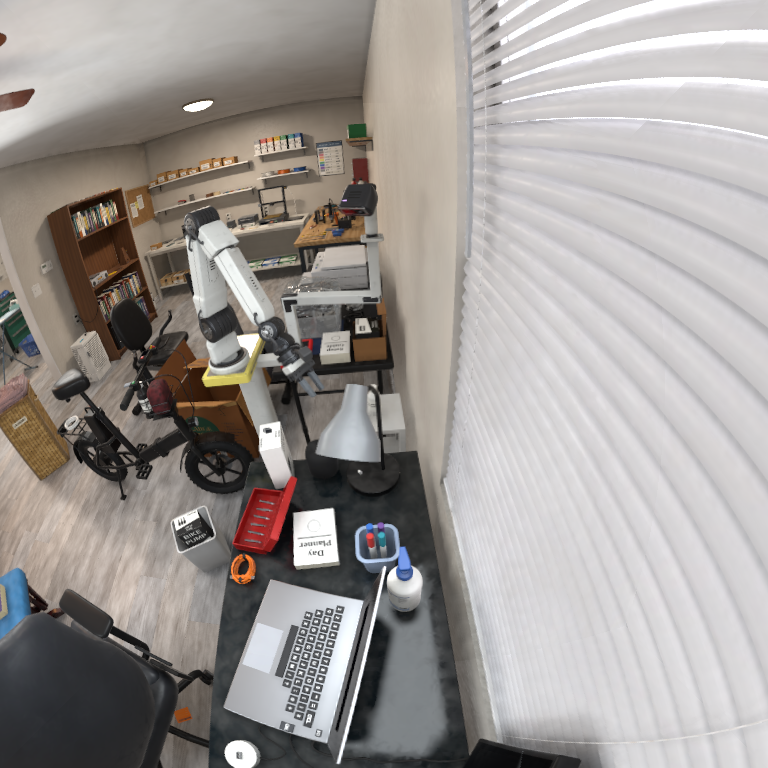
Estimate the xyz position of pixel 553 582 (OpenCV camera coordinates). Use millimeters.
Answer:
(168, 197, 289)

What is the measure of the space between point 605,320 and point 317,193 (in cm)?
517.7

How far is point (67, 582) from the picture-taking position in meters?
1.26

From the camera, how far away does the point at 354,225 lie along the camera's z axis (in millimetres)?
3287

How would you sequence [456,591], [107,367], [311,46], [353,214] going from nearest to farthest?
[456,591]
[353,214]
[311,46]
[107,367]

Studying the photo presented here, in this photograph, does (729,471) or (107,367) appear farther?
(107,367)

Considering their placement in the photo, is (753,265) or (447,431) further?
(447,431)

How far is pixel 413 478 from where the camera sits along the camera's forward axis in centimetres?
100.4

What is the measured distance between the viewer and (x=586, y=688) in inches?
7.69

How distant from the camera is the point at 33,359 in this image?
3.56 metres

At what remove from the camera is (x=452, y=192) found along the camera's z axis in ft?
1.64

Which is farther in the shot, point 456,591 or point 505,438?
point 456,591

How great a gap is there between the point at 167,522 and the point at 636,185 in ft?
7.42

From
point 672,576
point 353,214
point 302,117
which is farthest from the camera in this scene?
point 302,117

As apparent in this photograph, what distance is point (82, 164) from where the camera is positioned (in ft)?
8.19

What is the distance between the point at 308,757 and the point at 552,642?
58.4cm

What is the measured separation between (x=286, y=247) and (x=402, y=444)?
14.765 ft

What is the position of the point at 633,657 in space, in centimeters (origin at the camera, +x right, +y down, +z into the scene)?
(17.5, 19.2, 15.4)

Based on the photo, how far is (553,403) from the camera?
302 mm

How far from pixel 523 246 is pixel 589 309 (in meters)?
0.14

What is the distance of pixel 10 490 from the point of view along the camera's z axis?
1713mm

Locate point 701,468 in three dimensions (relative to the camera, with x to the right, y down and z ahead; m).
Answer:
(0.166, 0.044, 0.131)

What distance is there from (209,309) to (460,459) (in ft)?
2.55
